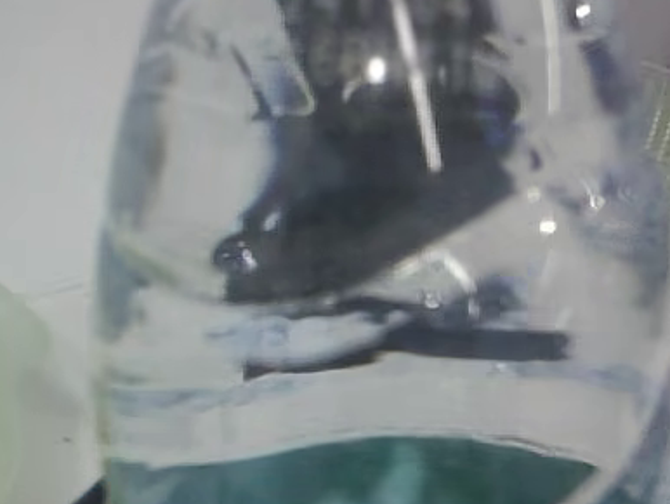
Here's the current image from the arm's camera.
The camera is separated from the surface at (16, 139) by 57 centimetres.
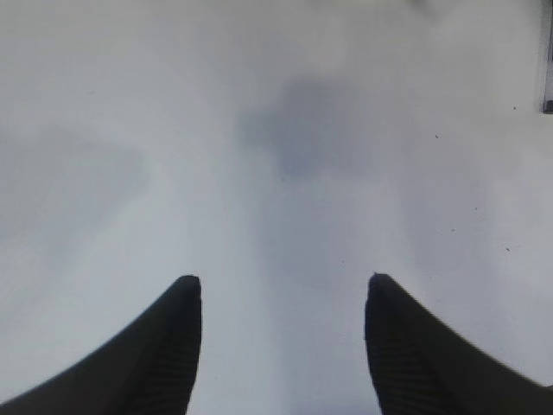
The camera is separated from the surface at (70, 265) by 27 centimetres.
